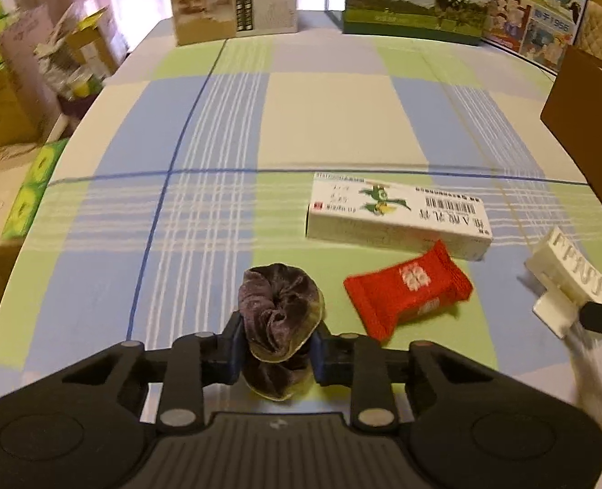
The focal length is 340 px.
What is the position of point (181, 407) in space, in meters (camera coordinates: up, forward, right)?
(-0.034, 0.062, -0.024)

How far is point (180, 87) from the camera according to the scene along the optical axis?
0.334 m

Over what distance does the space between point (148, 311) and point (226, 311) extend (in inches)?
1.89

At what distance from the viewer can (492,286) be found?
20.5cm

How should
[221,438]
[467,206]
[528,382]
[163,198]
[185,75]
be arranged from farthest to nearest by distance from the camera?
1. [185,75]
2. [163,198]
3. [467,206]
4. [528,382]
5. [221,438]

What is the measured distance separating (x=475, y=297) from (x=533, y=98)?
390 mm

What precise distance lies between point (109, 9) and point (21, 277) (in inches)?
37.87

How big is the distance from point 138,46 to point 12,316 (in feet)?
1.435

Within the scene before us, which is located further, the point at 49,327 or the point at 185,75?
the point at 185,75

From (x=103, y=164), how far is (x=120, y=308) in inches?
5.87

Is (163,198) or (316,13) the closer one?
(163,198)

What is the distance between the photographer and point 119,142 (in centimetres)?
27.7

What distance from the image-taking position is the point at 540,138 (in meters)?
0.321

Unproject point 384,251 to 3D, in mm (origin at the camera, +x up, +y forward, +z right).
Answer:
(-4, 217, 55)

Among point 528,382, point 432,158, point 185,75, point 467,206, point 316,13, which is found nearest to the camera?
point 528,382

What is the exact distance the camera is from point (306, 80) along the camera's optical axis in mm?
346

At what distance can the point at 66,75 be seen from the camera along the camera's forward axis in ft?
2.315

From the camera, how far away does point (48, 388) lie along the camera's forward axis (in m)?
0.056

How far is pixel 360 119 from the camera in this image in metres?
0.305

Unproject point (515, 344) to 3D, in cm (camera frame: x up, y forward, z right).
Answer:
(-6.4, 18.0, 13.8)

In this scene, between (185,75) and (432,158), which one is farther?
(185,75)

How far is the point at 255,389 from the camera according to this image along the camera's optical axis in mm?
137

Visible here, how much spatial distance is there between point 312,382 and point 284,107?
0.252 meters
